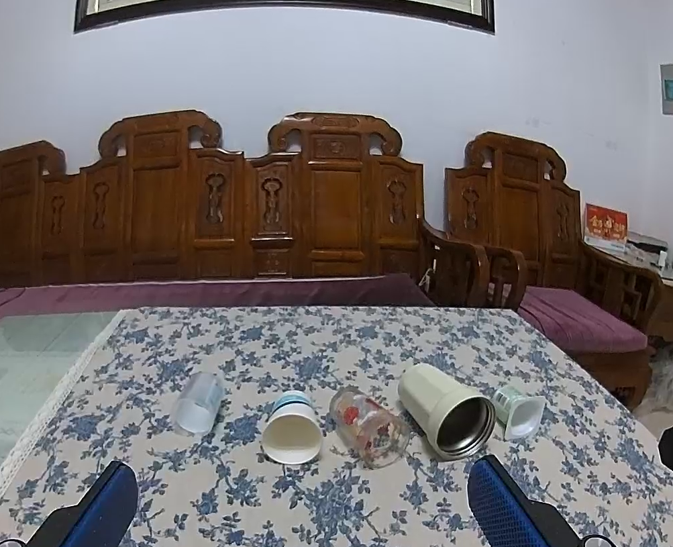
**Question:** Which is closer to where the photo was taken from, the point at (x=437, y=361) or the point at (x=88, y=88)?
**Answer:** point at (x=437, y=361)

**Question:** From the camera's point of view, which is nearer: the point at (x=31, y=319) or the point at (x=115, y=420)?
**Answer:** point at (x=115, y=420)

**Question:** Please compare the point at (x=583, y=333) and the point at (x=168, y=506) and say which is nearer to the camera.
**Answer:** point at (x=168, y=506)

